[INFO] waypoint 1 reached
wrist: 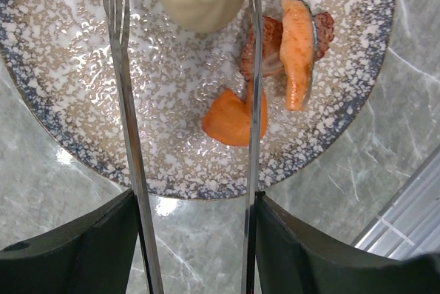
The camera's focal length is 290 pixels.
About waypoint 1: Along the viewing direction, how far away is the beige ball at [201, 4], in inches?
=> 6.7 inches
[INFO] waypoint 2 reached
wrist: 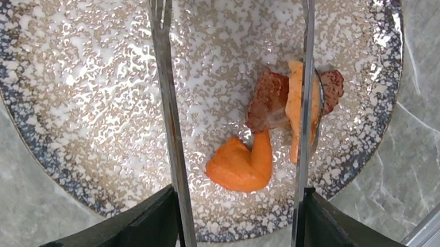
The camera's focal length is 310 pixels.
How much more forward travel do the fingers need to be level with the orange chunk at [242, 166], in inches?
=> 2.3 inches
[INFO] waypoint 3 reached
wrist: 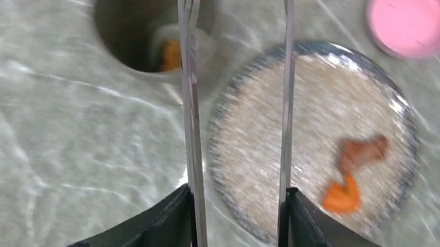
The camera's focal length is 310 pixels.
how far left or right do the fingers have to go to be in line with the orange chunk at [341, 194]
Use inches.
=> 4.6 inches right
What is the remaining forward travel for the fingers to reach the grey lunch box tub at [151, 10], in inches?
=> 9.8 inches
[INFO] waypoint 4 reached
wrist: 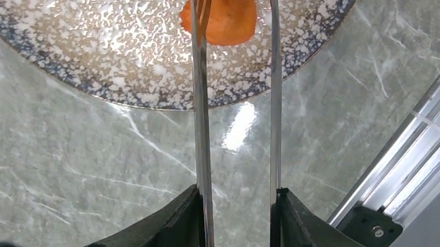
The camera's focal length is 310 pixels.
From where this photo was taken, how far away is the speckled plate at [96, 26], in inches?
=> 8.6 inches
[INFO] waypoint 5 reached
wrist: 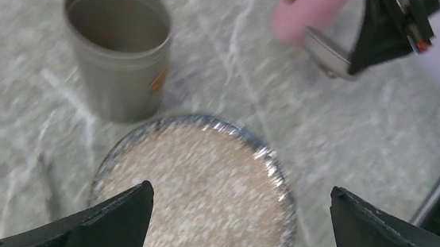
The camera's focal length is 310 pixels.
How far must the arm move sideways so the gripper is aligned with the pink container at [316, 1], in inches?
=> 4.0 inches right
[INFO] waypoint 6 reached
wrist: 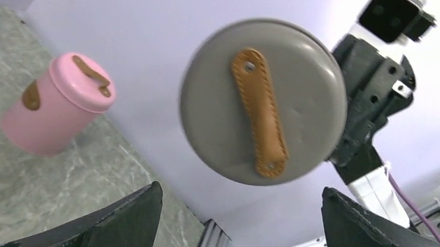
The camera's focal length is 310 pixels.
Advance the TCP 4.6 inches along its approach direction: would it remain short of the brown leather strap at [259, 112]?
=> no
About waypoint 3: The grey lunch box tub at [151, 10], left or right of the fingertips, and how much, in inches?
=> 4.2 inches left
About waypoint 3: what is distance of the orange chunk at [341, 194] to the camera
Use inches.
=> 15.6 inches
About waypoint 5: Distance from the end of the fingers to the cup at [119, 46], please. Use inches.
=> 14.5 inches
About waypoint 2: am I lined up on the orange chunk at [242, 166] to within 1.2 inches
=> no
